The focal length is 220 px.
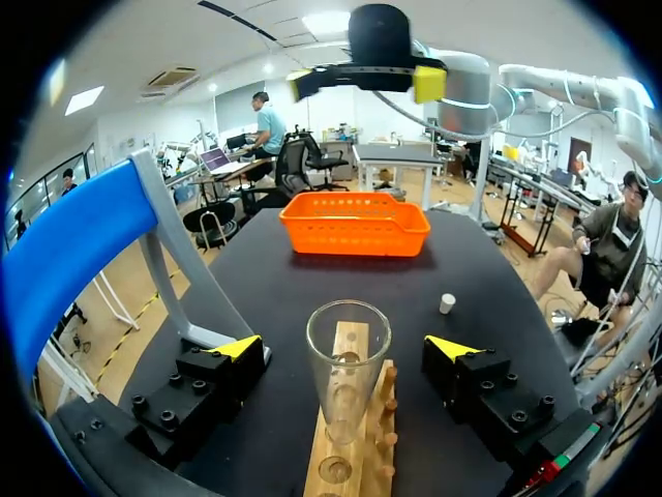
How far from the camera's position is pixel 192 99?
348.0 cm

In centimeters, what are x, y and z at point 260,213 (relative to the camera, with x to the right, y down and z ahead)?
(-26.3, -14.5, 66.7)

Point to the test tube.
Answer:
(349, 374)

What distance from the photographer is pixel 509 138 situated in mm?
3514

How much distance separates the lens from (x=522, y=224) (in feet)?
7.58

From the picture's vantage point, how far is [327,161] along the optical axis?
9.287 feet

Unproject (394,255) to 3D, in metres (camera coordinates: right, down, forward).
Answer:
(0.107, -0.007, 0.434)

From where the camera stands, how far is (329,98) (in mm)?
3929

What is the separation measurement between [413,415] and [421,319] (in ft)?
0.49

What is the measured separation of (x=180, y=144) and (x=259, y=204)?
151.2 cm

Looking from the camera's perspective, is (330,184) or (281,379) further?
(330,184)

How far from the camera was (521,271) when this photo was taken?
1.51 metres

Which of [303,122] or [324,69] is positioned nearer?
[324,69]

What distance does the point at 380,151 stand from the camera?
1.89m

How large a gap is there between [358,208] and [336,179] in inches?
136.88

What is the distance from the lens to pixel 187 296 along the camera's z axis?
1.148 ft

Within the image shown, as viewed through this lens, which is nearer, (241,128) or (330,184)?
(330,184)

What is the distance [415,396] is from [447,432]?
0.06 m
